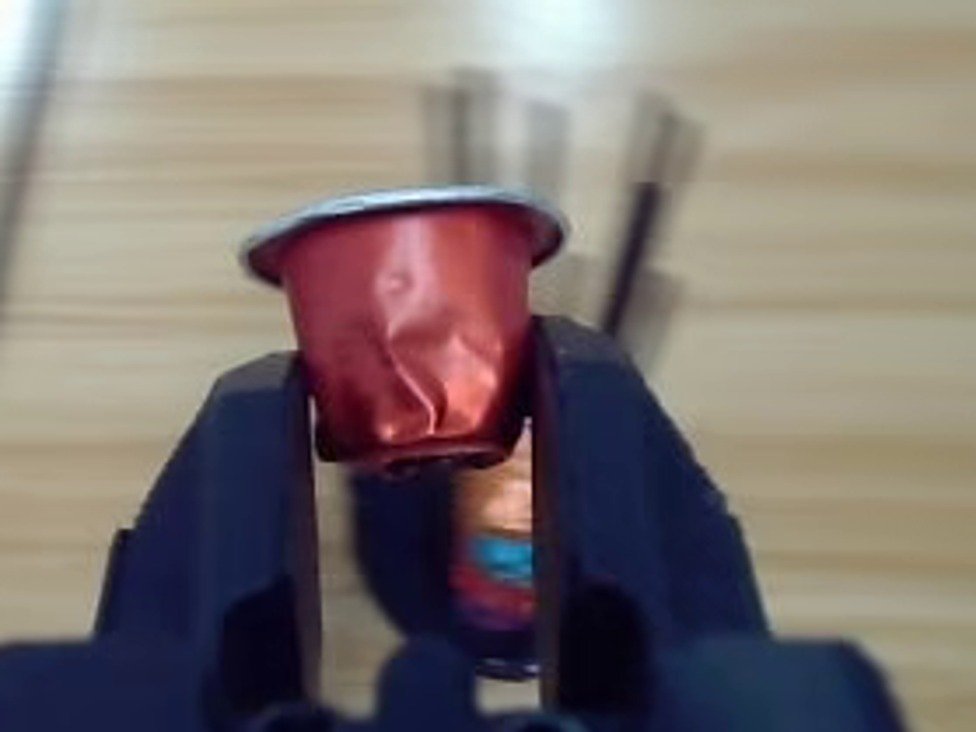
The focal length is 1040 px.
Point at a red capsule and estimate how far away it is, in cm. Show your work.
Pixel: (404, 281)
Endpoints: (402, 194), (402, 460)
Span in pixels = 460 − 194 = 266 px
Real span ≈ 2.9 cm
Distance from the camera = focal length × real span / span in pixels = 1040 × 2.9 / 266 = 11.3 cm
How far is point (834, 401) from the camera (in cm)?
38.8
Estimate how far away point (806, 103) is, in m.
0.443
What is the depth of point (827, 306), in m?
0.404
